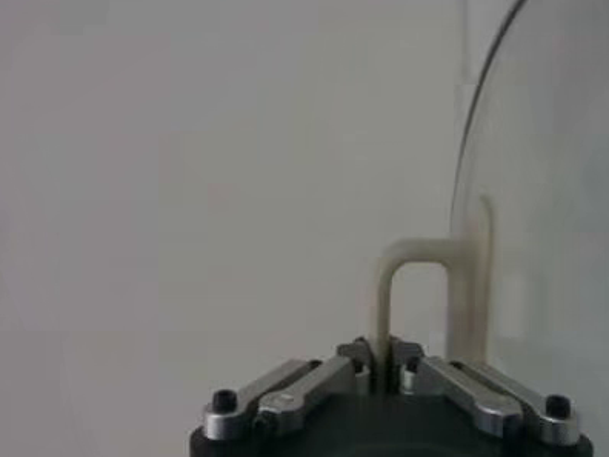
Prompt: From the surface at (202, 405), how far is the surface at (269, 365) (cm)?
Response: 9.7

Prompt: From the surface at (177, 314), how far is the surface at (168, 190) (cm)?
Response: 14.5

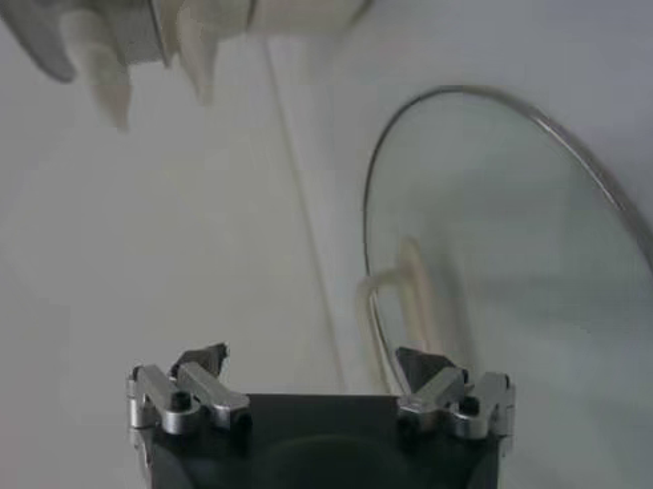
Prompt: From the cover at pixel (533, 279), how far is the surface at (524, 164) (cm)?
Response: 6.1

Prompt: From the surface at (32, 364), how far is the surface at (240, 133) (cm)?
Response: 40.4

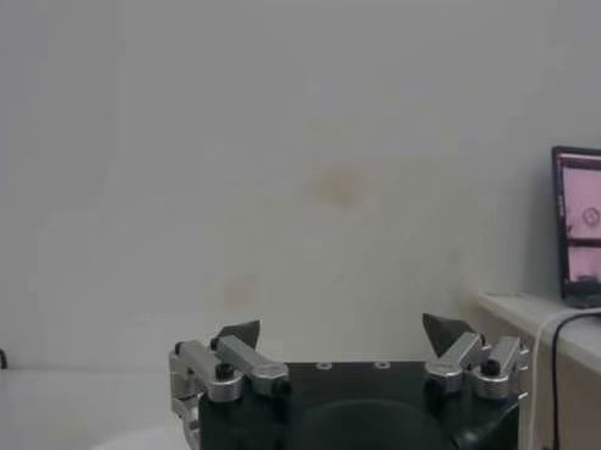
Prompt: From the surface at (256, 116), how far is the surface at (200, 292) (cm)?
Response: 29.9

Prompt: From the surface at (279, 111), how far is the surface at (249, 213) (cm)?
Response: 17.1

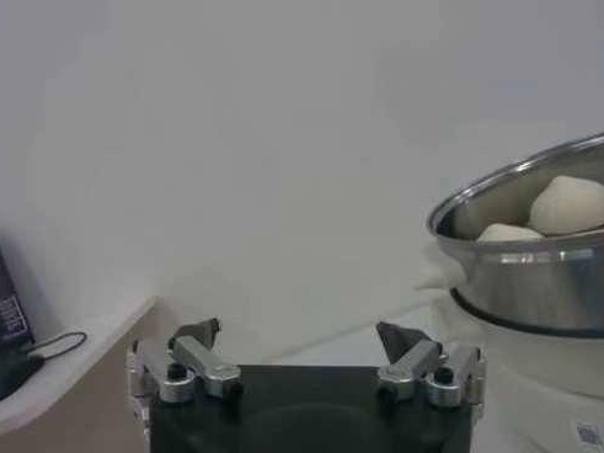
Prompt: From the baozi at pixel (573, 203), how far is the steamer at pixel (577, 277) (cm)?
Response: 19.3

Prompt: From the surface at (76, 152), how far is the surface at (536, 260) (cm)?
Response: 75.0

